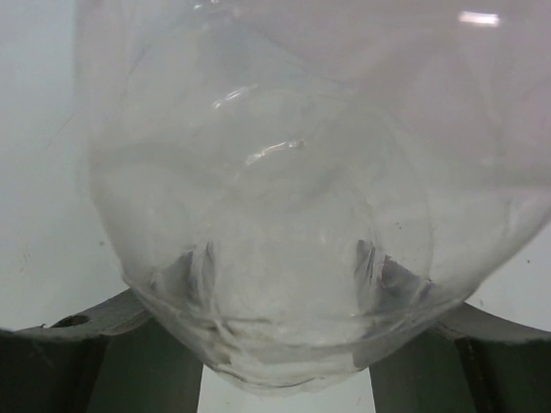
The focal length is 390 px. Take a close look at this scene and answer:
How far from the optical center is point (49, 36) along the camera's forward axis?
16.57 inches

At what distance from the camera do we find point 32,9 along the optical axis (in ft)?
1.419

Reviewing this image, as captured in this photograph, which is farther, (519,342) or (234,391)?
(234,391)

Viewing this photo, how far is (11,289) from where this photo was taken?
28.4 centimetres

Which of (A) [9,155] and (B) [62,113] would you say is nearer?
(A) [9,155]

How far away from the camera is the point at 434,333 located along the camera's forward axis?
0.226 ft

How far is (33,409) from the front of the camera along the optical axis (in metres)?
0.050

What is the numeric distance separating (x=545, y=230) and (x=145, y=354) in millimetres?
663

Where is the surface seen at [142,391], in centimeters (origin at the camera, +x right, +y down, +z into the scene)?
(-2.6, 3.6, 7.6)

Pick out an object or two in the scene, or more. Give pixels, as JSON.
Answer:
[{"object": "clear bottle", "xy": [284, 165]}]

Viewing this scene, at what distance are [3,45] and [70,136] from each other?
0.127m

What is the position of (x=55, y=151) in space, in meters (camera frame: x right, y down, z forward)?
(-0.198, -0.050, 0.353)

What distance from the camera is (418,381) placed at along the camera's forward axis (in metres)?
0.076

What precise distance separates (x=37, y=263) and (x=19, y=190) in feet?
0.224

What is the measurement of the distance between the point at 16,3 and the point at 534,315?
0.705 m

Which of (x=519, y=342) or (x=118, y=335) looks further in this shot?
(x=118, y=335)

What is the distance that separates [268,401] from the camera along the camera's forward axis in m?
0.304

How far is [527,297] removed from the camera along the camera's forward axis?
48.1 centimetres
